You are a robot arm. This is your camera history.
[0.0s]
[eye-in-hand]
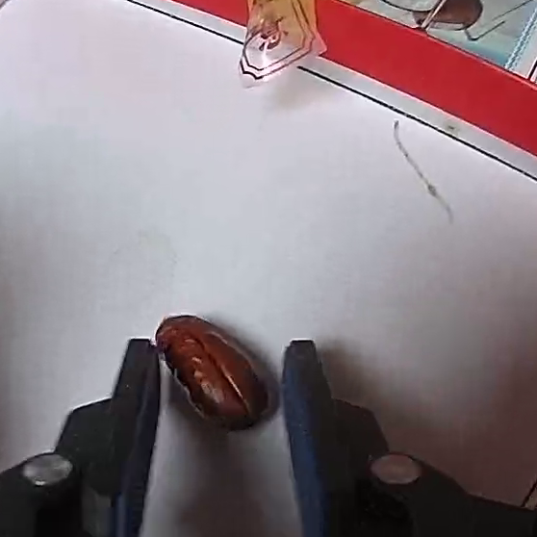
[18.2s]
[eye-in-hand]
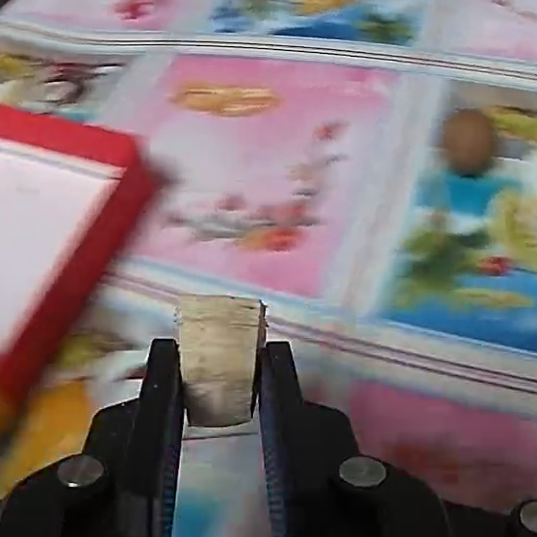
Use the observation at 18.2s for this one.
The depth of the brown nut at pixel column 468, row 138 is 20.5 centimeters.
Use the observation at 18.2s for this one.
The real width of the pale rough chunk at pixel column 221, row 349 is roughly 1.5 centimeters.
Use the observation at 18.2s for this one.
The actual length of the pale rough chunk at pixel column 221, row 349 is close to 2.7 centimeters.
